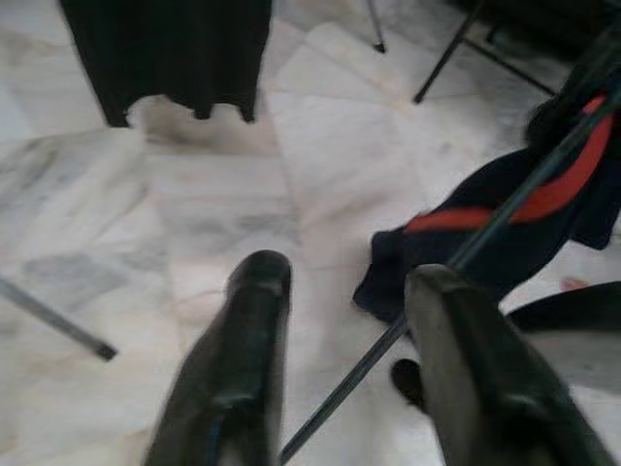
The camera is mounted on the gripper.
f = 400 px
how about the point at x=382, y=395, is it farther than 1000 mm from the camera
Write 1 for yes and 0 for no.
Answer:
0
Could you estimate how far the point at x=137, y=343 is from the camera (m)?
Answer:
About 0.734 m.
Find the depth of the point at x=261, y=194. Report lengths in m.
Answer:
I'd estimate 0.893 m.
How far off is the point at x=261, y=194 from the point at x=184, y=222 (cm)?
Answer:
Around 17.8 cm.
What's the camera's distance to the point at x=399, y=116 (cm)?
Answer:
Close to 104.2 cm.
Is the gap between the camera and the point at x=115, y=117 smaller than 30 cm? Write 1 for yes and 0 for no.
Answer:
0
